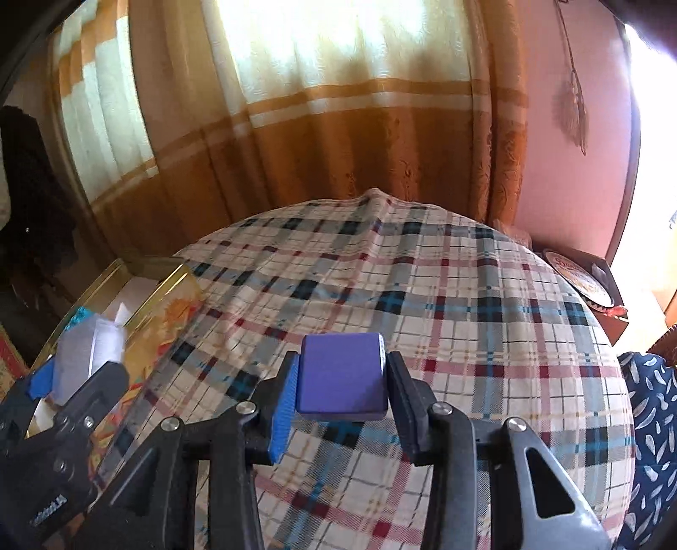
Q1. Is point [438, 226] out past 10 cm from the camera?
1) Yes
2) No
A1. 1

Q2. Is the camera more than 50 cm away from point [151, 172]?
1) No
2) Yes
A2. 2

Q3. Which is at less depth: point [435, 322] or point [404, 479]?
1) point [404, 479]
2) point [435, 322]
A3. 1

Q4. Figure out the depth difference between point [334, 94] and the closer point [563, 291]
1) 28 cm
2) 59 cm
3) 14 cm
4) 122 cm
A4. 1

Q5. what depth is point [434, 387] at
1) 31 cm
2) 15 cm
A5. 2

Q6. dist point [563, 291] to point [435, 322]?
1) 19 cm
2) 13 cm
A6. 2

